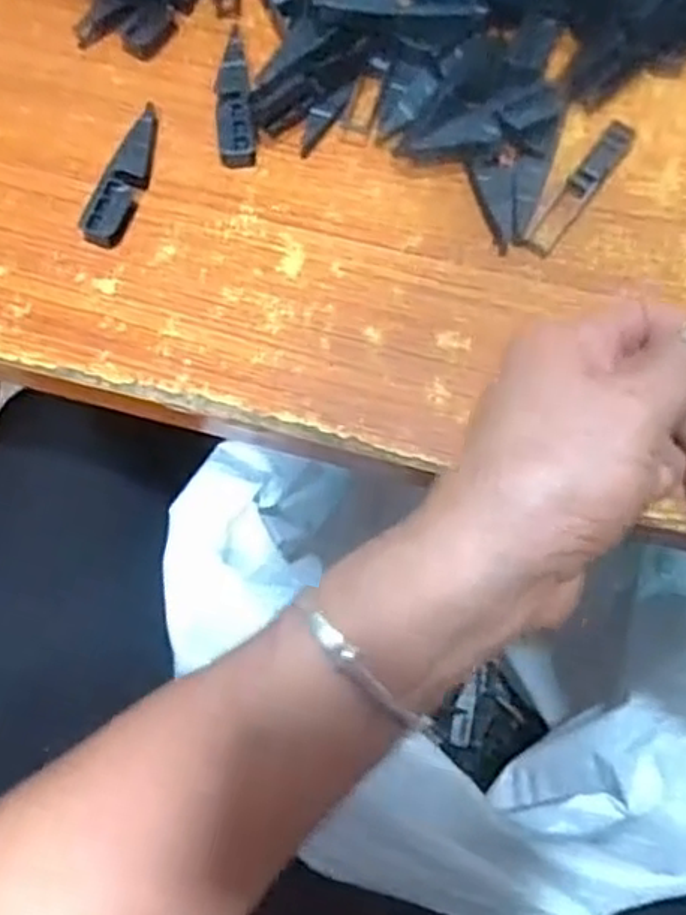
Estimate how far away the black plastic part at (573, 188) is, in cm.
37.3
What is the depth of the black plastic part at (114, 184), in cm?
38.2
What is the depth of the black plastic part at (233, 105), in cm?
39.0
